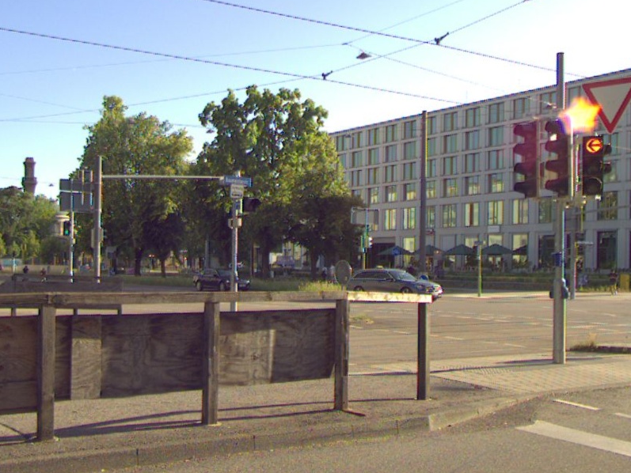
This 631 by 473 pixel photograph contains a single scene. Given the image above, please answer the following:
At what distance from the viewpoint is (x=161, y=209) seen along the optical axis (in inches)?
3084

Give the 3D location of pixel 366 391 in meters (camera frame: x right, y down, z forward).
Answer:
(0.50, 1.53, 8.08)

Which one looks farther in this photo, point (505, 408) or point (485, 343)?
point (485, 343)

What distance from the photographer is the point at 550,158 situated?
11.7 m

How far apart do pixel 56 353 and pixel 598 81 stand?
352 inches

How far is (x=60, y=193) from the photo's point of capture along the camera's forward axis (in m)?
33.4

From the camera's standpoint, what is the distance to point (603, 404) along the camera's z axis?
8561 mm

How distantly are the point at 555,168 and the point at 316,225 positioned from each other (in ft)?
163

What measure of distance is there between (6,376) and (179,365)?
143cm

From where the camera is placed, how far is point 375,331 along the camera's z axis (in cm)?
1630

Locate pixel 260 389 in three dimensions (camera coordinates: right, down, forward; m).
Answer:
(-0.59, 1.53, 8.05)

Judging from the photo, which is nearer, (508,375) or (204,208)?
(508,375)

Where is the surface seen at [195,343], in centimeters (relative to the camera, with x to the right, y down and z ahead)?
(-101, 86, 638)

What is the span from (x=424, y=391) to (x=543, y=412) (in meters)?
1.23

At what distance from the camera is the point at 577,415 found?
8016 millimetres

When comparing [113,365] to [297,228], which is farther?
[297,228]

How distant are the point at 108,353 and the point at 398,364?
5.78 metres

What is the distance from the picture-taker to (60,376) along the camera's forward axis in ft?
18.5

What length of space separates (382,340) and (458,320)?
18.6ft

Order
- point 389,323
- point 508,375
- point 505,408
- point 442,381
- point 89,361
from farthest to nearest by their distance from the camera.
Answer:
point 389,323
point 508,375
point 442,381
point 505,408
point 89,361

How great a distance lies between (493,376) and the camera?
9.93 metres

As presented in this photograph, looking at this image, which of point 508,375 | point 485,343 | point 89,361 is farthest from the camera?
point 485,343

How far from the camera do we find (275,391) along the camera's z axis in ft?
26.0
